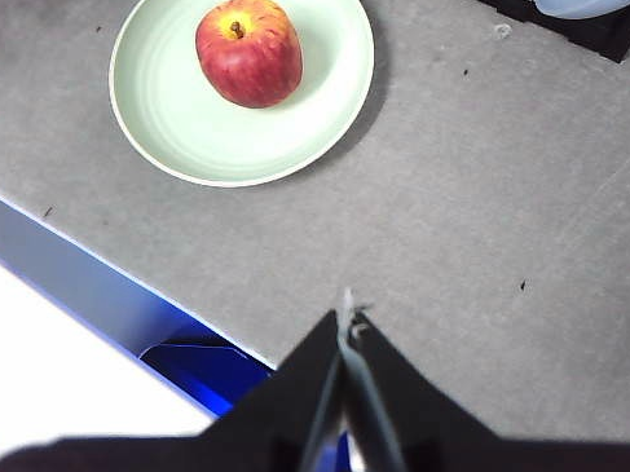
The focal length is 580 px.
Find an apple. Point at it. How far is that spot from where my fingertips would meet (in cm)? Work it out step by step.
Where the fingertips would meet: pixel (346, 325), depth ≈ 13.4 cm
Apple: pixel (249, 51), depth ≈ 37.9 cm
Forward = object depth - fingertip depth = 37.9 - 13.4 = 24.5 cm
Right of the fingertips ≈ -6.3 cm
Down from the fingertips ≈ -13.1 cm
Distance = √(forward² + right² + down²) = √(24.5² + (-6.3)² + (-13.1)²) = 28.5 cm
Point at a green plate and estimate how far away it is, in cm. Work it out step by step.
Pixel: (181, 124)
Opposite edges: (110, 67), (373, 67)
Span in pixels = 373 - 110 = 263 px
Real span ≈ 19.7 cm
Distance = focal length · real span / span in pixels = 580 · 19.7 / 263 = 43.4 cm
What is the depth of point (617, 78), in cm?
42.5
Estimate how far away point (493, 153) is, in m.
0.418
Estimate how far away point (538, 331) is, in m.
0.380
